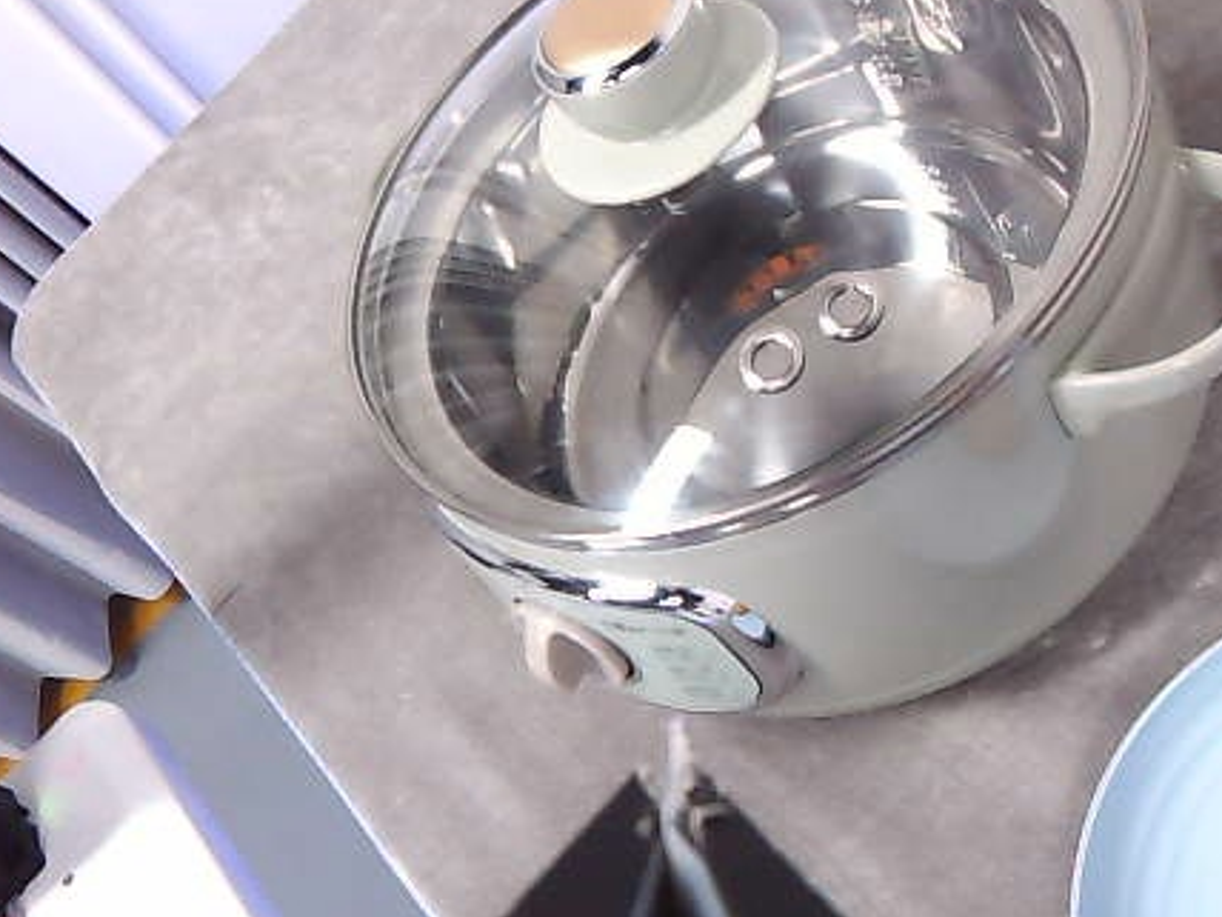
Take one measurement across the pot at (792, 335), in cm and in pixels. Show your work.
Real size ≈ 22.0 cm
Opposite edges: (452, 540), (1148, 65)
Size in pixels = √((1148 - 452)² + (540 - 65)²) = 843 px
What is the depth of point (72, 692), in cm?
167.3
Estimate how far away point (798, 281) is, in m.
0.479
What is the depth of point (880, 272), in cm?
46.7
